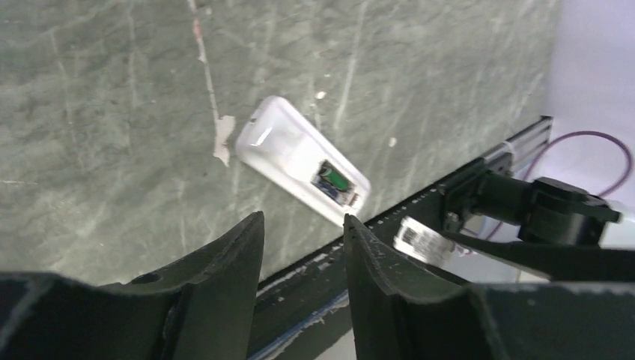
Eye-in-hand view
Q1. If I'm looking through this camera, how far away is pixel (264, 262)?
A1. 25.6 cm

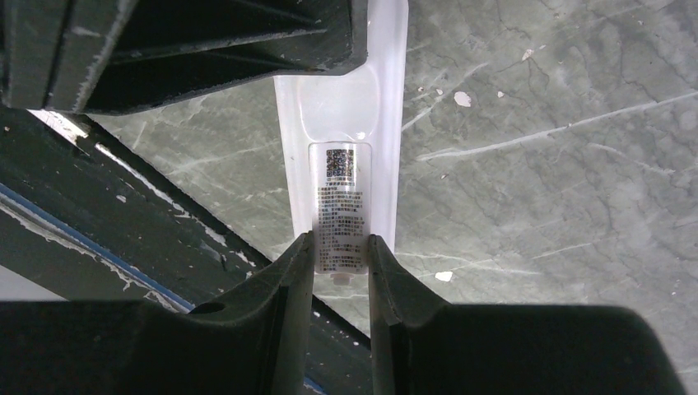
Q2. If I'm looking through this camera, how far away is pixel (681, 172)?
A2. 16.6 cm

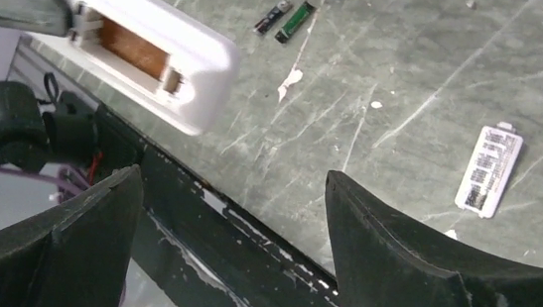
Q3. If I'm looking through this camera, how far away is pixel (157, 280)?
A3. 44.9 cm

